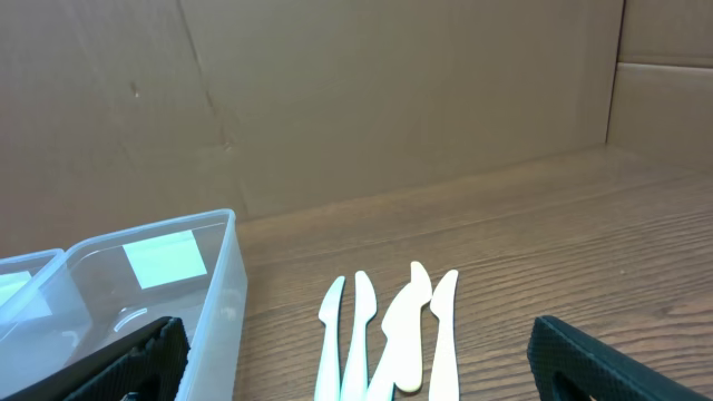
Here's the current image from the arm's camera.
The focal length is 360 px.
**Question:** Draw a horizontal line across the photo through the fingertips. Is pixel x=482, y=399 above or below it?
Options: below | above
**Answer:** below

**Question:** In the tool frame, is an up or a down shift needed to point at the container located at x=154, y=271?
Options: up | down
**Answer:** down

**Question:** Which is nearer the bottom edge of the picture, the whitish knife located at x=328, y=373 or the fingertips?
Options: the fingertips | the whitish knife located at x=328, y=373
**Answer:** the whitish knife located at x=328, y=373

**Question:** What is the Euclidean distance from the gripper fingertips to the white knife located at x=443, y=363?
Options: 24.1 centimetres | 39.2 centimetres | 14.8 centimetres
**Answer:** 24.1 centimetres

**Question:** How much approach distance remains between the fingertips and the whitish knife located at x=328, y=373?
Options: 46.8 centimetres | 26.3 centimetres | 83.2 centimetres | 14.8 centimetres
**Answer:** 14.8 centimetres

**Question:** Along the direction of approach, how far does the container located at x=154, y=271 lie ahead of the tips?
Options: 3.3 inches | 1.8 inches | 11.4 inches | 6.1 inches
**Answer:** 11.4 inches

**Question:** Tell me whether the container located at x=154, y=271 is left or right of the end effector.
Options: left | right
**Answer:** left

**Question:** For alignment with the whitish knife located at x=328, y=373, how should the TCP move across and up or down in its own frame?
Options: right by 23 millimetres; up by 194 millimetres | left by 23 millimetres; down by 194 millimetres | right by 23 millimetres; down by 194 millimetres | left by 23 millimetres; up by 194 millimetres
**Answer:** left by 23 millimetres; down by 194 millimetres

